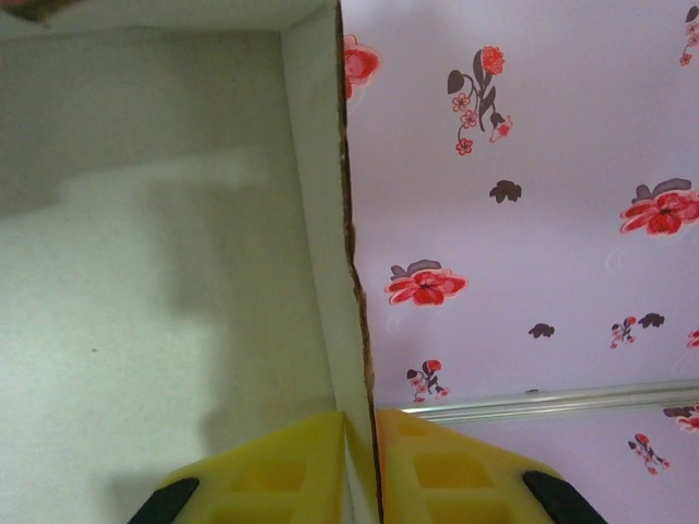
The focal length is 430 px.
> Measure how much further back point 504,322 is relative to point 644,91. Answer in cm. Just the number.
20.0
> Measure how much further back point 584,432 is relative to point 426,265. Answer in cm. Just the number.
11.2
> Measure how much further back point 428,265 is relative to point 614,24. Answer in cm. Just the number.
17.4
